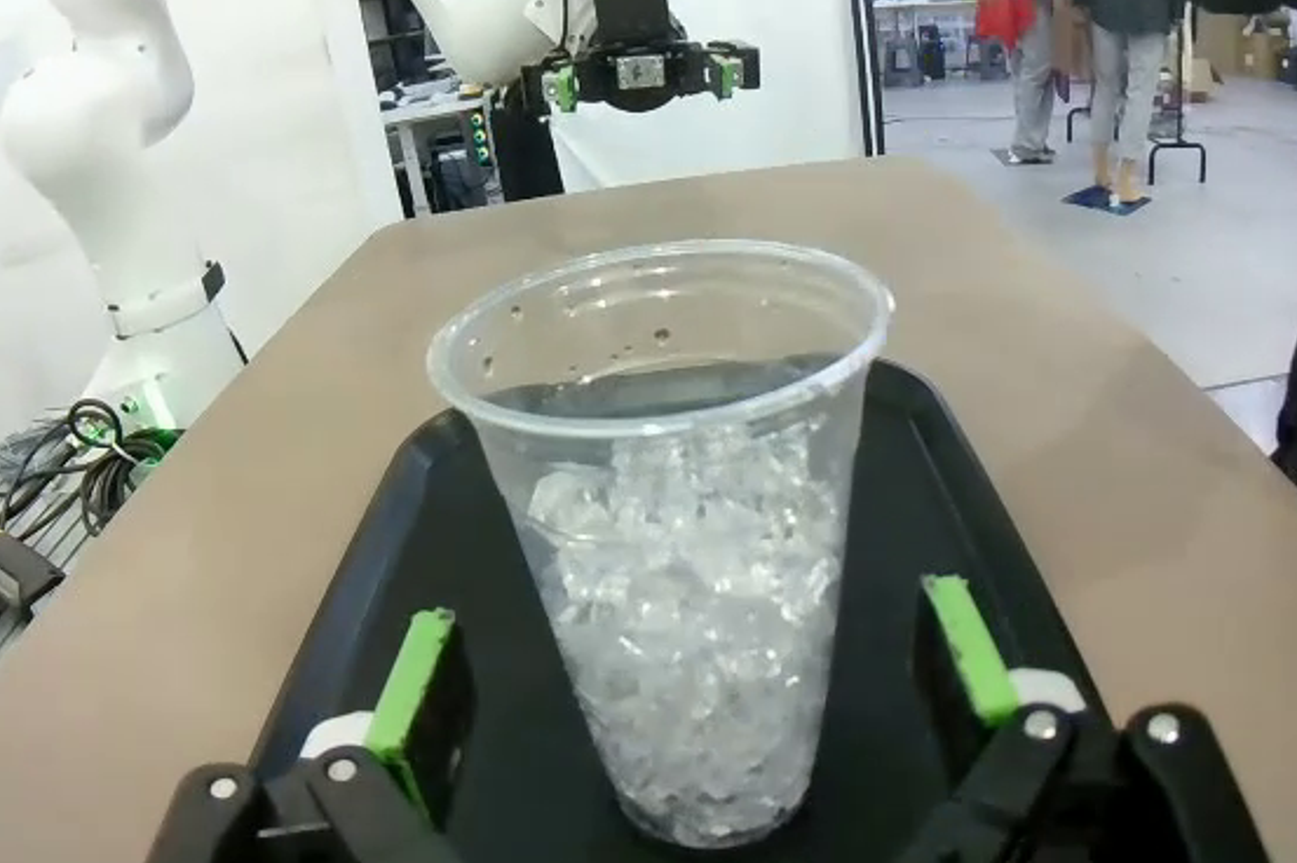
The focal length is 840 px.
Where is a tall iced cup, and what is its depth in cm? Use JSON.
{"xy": [725, 458], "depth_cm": 13.7}
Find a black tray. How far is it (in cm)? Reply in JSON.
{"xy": [538, 814], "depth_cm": 22.3}
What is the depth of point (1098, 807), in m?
0.082
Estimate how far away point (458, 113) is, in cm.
275.1
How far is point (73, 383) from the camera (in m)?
1.902
